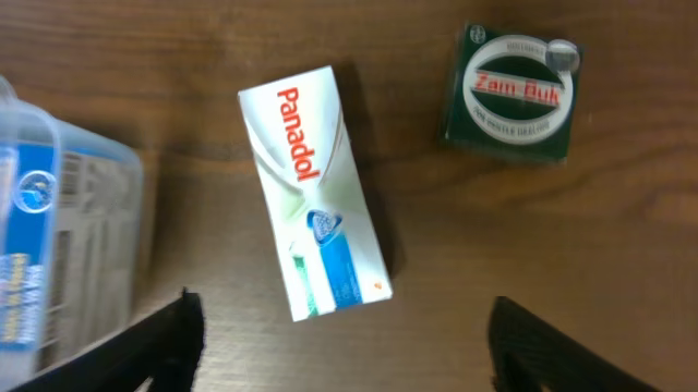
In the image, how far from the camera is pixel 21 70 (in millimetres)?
210

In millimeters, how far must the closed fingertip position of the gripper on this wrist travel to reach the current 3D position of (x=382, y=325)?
111

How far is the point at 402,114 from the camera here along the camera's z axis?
8.04 inches

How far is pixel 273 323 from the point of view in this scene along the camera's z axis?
19.9 cm

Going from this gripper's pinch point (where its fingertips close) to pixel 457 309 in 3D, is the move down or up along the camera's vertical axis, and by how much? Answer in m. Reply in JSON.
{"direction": "down", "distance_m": 0.030}

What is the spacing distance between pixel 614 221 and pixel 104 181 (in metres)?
0.270

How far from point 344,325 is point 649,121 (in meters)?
0.210

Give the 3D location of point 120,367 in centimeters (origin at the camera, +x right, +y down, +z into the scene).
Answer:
(-4.0, 3.1, 6.2)

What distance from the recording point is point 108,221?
17.2 cm

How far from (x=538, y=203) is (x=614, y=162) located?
5.0 cm

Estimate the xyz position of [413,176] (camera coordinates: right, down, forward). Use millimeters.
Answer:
(39, -10, 202)

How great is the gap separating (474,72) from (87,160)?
0.614ft

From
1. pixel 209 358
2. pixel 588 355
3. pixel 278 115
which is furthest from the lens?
pixel 209 358

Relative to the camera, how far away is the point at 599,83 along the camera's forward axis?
203mm

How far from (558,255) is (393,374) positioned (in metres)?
0.114

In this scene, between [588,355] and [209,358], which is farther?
[209,358]

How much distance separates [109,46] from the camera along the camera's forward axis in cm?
21.0

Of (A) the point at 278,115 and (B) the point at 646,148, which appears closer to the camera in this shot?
(A) the point at 278,115

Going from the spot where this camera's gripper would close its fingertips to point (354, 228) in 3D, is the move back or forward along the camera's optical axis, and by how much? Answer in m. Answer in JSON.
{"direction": "forward", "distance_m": 0.077}

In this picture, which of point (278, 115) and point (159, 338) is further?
point (278, 115)

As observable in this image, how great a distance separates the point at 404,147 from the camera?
0.203m

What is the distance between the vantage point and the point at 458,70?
0.181 metres

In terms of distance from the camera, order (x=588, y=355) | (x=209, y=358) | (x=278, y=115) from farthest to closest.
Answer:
1. (x=209, y=358)
2. (x=278, y=115)
3. (x=588, y=355)

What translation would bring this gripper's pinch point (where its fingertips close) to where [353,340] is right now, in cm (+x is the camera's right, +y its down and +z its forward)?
(0.5, 4.7, 10.3)

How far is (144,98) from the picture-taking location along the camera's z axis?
0.208 m

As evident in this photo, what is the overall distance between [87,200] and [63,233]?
2.0 centimetres

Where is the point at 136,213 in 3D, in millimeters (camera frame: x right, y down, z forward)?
(-119, 11, 200)
